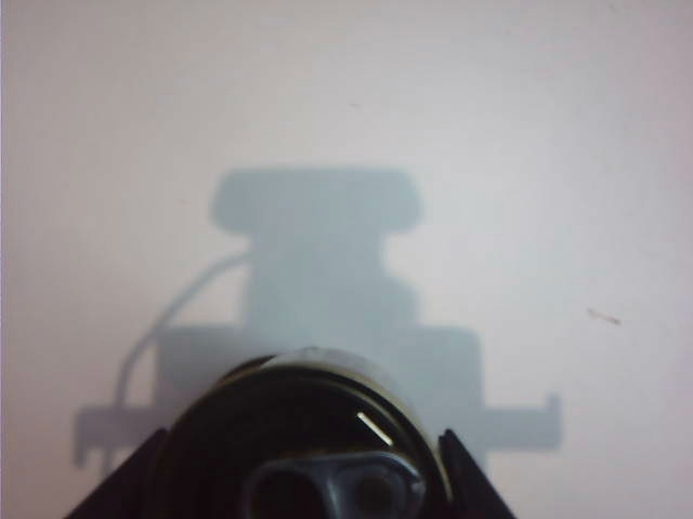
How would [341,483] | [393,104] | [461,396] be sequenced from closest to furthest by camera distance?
[341,483] → [461,396] → [393,104]

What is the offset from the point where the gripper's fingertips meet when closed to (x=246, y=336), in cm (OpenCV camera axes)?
(-3.4, -0.5, 10.4)

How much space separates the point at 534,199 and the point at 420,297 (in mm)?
64

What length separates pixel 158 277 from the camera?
20.4cm

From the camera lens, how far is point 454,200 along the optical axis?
0.208 m

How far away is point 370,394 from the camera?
0.088 meters

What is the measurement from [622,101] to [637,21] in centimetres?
4.0

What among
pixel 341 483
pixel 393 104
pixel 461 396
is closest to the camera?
pixel 341 483

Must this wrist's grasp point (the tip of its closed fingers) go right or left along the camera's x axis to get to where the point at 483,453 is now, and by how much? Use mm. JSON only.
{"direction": "right", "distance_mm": 59}

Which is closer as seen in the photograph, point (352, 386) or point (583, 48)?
point (352, 386)

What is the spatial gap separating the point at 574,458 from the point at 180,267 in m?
0.174

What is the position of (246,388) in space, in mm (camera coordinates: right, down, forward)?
(-19, 23, 87)

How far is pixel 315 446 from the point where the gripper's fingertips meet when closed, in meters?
0.011

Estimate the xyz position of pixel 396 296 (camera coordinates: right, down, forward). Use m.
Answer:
(0.018, 0.016, 0.201)

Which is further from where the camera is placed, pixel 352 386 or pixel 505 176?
pixel 505 176

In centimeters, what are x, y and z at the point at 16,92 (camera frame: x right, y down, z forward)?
(-14.9, -7.3, 21.8)

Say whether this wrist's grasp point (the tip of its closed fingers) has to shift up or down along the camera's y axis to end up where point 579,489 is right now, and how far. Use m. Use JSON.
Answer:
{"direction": "down", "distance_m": 0.051}

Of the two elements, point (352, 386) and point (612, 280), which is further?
point (612, 280)

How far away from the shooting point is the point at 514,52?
0.219 meters

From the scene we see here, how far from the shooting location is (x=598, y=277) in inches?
7.96

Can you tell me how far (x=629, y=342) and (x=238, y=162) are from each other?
177mm

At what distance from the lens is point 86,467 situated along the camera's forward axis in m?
0.191

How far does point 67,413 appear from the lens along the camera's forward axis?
7.67 inches

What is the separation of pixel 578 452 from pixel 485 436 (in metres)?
0.036

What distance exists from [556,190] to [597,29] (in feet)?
0.256

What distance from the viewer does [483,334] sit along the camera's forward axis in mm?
199

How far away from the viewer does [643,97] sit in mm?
215
